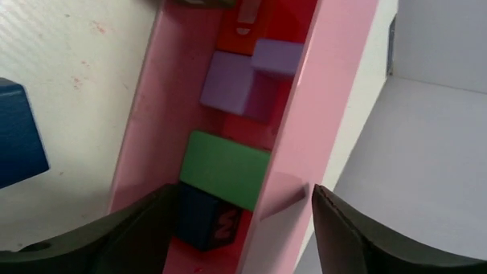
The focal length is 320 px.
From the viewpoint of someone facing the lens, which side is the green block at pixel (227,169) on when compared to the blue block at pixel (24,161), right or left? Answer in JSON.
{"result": "left"}
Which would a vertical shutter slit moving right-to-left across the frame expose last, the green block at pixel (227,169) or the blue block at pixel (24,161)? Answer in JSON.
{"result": "the blue block"}
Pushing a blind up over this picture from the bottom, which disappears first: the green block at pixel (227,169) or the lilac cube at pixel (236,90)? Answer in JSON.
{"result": "the green block"}
